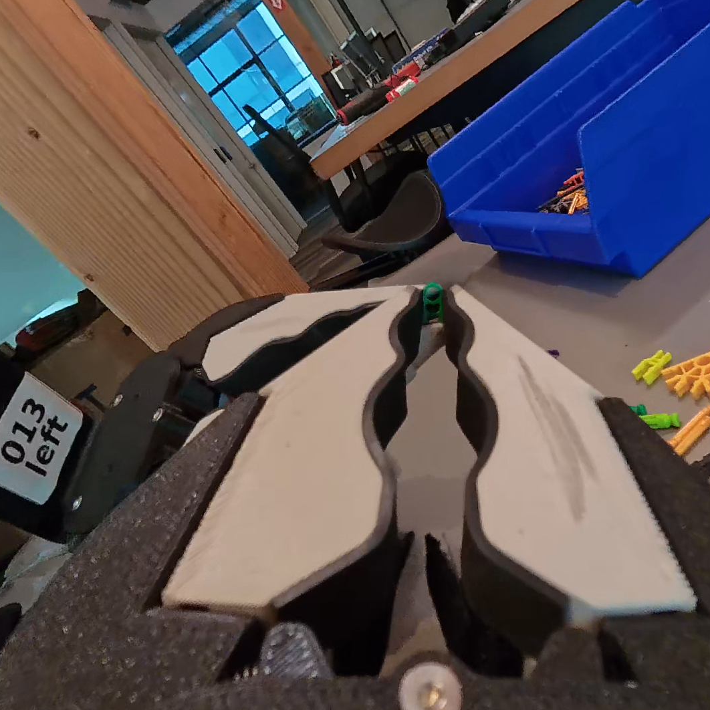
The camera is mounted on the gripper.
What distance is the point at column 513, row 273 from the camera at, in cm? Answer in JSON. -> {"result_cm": 42.6}
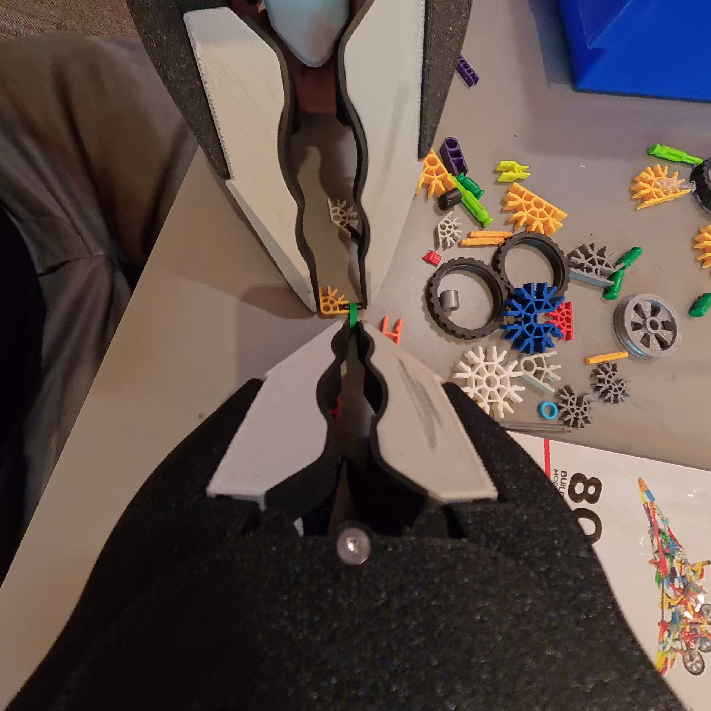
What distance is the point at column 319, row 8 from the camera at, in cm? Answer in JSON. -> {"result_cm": 9.8}
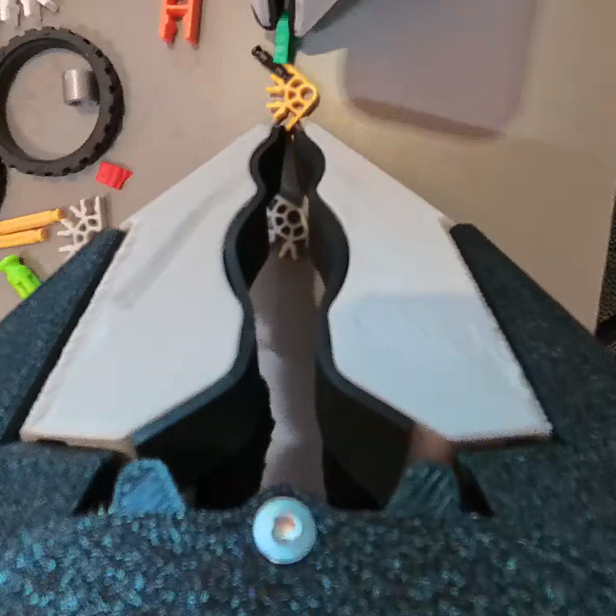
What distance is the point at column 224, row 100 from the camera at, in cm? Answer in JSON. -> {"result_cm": 14.7}
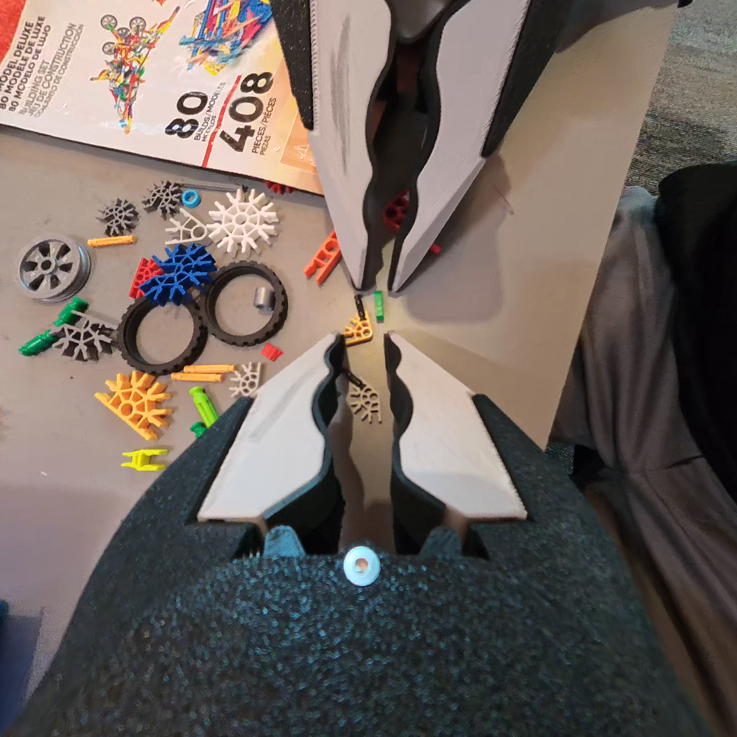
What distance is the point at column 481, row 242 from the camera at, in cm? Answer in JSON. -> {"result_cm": 16.0}
